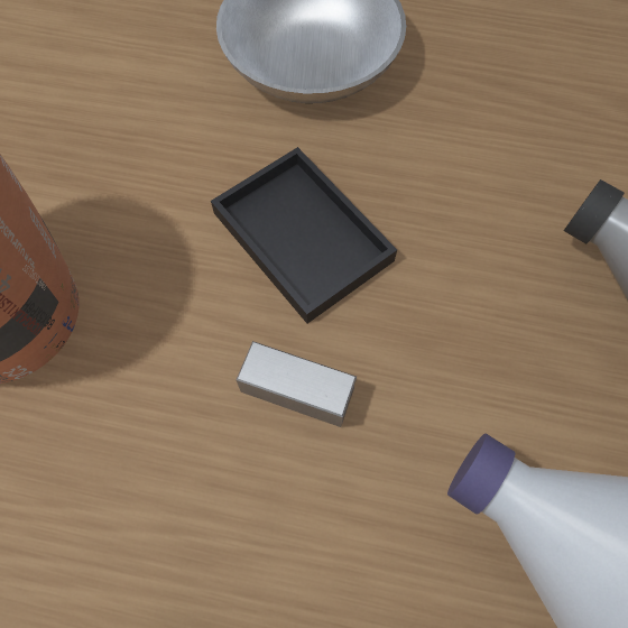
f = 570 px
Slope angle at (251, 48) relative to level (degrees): 36
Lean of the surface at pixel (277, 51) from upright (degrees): 90
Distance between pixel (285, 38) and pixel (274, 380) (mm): 241
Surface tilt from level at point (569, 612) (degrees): 72
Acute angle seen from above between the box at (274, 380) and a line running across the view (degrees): 20
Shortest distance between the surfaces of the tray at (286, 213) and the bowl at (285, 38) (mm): 27
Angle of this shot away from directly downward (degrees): 24
